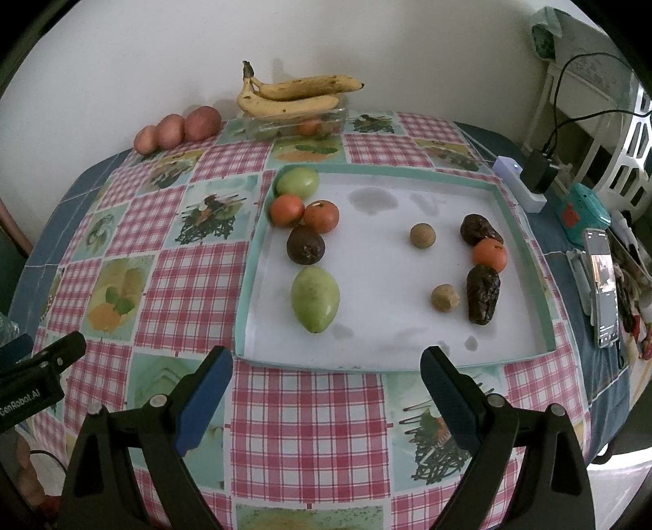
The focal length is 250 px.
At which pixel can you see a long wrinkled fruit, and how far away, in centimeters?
(483, 294), 19.3 centimeters

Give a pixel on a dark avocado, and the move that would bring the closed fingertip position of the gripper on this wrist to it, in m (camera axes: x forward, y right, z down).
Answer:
[306, 245], offset (0.093, -0.018, -0.068)

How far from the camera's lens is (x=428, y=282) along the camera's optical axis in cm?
23.0

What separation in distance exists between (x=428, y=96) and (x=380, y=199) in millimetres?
374

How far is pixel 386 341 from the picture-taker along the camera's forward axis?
0.204 metres

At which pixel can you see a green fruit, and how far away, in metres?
(298, 182), 0.261 metres

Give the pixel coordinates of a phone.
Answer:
(603, 285)

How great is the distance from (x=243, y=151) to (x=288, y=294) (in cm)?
28.5

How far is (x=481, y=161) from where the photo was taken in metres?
0.360

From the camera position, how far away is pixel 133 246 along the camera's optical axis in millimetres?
273

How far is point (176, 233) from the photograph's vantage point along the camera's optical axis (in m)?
0.279

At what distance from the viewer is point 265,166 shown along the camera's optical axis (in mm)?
329

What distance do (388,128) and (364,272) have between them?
344 millimetres

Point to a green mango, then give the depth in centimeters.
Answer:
(315, 299), 18.7 centimeters

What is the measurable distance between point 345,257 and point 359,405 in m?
0.138

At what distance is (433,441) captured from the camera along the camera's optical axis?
15.8cm

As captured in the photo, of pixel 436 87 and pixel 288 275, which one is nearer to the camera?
pixel 288 275

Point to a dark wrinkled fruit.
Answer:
[477, 229]

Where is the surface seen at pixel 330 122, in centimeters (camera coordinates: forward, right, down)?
(35.2, 0.9, -25.7)

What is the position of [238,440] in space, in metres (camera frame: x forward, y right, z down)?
(0.162, -0.070, 0.128)

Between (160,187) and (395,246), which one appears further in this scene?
(160,187)

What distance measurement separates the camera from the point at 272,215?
25.0 cm

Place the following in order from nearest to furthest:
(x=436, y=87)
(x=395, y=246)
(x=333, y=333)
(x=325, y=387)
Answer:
1. (x=325, y=387)
2. (x=333, y=333)
3. (x=395, y=246)
4. (x=436, y=87)
